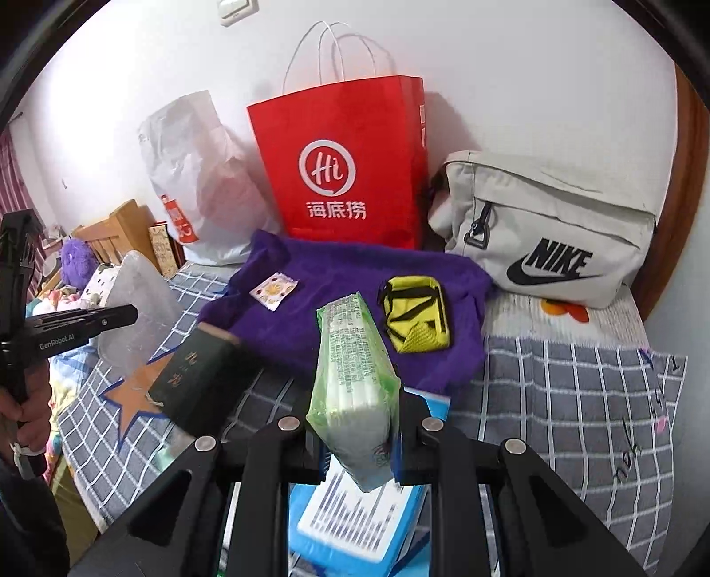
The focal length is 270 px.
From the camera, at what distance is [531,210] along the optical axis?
0.876 ft

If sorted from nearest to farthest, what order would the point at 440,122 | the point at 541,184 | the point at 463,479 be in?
the point at 463,479, the point at 541,184, the point at 440,122

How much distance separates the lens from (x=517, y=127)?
11.80 inches

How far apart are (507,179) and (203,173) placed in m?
0.420

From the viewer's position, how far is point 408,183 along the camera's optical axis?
1.050 ft

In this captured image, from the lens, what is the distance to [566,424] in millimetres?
203

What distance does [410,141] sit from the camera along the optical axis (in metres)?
0.289

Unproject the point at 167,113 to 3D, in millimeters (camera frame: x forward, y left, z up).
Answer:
(248, 282, 273)

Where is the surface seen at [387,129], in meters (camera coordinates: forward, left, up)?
(0.275, -0.031, 0.202)

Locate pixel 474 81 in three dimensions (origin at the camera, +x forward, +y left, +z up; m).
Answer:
(0.276, -0.165, 0.321)

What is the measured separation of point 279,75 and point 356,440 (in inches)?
21.04

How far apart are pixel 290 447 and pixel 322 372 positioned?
3.4cm

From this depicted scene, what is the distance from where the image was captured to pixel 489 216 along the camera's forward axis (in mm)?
305

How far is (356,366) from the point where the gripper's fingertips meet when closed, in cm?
3.5

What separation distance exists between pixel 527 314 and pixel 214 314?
0.426 meters

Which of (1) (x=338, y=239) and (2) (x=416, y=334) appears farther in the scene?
(1) (x=338, y=239)

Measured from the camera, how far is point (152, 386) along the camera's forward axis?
230 millimetres

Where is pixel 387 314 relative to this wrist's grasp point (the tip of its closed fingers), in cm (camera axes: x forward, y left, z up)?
(18.9, -2.9, 2.1)

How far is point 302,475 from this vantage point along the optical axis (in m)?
0.066

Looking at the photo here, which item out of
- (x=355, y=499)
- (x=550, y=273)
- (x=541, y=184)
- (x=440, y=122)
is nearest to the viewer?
(x=355, y=499)

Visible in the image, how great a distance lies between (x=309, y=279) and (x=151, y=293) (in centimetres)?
24.2

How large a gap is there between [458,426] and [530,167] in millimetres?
307

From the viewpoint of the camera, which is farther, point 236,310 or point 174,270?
point 174,270

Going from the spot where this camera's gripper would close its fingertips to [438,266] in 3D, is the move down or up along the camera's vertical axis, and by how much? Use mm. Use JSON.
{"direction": "up", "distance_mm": 84}

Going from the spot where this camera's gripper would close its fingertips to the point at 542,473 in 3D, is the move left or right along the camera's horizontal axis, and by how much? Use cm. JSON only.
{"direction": "right", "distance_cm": 4.8}

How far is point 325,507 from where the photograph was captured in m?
0.150

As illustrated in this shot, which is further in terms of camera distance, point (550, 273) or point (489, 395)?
point (550, 273)
